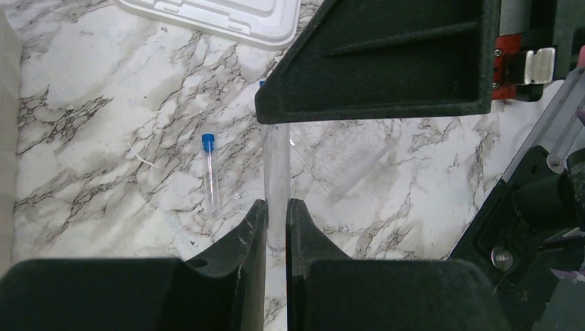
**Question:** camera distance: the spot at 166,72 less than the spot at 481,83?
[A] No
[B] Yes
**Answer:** [A]

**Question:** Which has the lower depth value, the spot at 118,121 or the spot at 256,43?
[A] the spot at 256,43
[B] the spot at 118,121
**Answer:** [B]

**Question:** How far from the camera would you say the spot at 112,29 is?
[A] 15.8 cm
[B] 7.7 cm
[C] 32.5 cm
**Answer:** [C]

